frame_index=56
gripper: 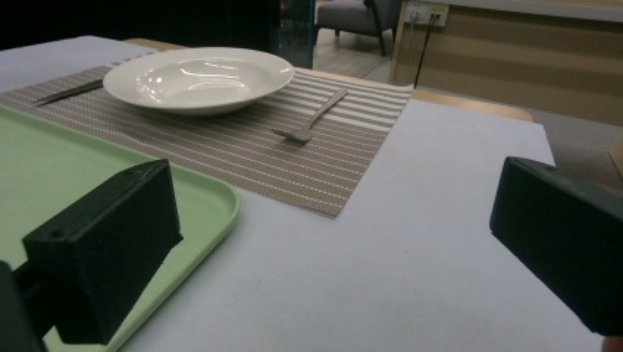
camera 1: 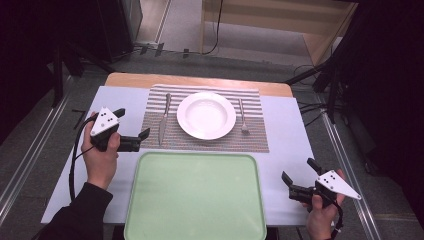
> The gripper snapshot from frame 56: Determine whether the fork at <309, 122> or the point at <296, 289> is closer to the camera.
The point at <296, 289>, it seems.
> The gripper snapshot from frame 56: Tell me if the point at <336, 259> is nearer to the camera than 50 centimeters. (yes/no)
yes
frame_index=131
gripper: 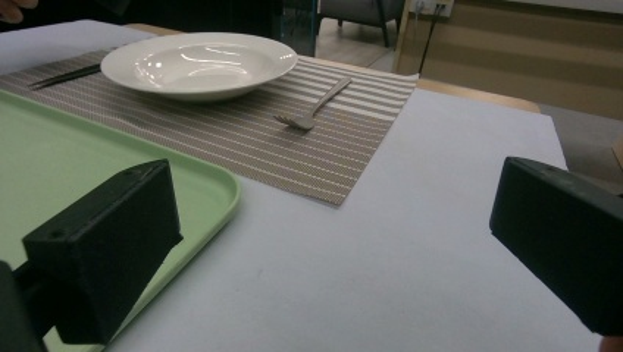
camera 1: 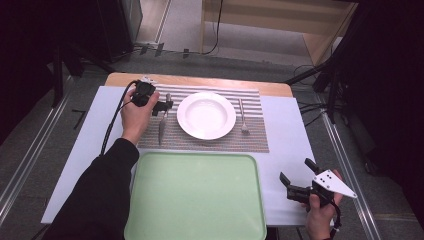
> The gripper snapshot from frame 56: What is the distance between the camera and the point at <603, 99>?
124.5 centimeters from the camera.
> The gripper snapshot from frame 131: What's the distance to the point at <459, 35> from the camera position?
Approximately 134.1 centimeters.
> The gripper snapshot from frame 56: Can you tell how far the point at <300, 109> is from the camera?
Roughly 38.4 centimeters.
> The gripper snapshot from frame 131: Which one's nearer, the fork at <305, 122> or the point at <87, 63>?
Looks like the fork at <305, 122>.
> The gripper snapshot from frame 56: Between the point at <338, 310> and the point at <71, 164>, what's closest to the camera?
Going with the point at <338, 310>.
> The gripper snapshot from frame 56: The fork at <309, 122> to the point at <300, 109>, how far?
About 4.3 centimeters, straight-line.
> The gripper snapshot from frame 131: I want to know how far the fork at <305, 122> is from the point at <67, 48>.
Just about 42.1 centimeters.
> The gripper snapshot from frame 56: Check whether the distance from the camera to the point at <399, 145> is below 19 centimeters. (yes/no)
no
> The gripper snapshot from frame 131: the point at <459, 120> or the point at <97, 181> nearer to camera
The point at <97, 181> is the nearer one.
